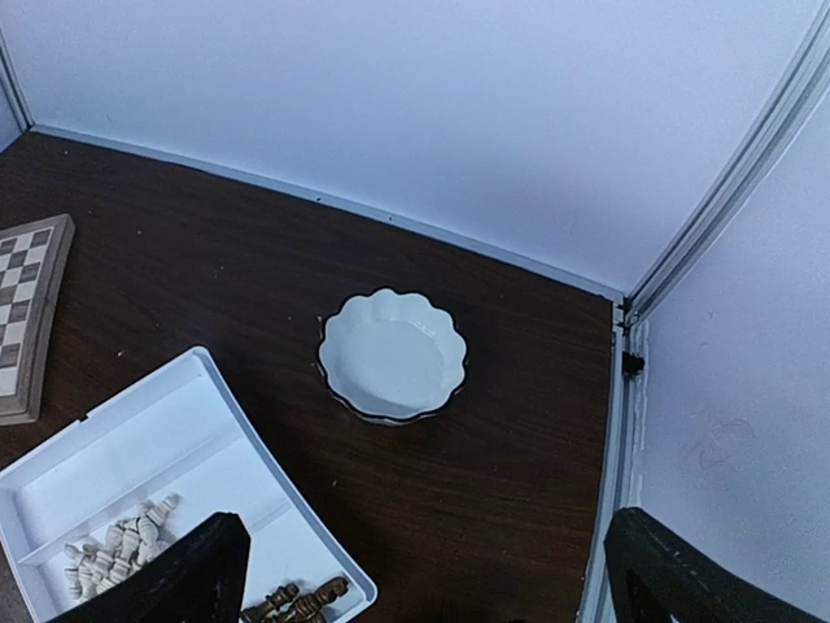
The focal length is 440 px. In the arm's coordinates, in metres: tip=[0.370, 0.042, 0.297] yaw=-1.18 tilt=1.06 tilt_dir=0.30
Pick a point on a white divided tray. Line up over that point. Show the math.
White divided tray: pixel (174, 434)
Where the gripper would land: (375, 578)
Error right in the image ≈ -0.194 m
Error up in the image ≈ 0.109 m
Image right, in the arm's axes = (cos(yaw), sin(yaw)) = (cos(-1.18), sin(-1.18)) = (0.381, -0.925)
Image up, in the arm's axes = (-sin(yaw), cos(yaw)) = (0.925, 0.381)
Move = error right × image right + error up × image up = -0.194 × (0.381, -0.925) + 0.109 × (0.925, 0.381) = (0.027, 0.221) m
New position = tip + move = (0.370, 0.042) + (0.027, 0.221) = (0.397, 0.263) m
Length of the move = √(0.027² + 0.221²) = 0.223 m
Lined up already (within 0.02 m)? 0.223 ≥ 0.02, so no
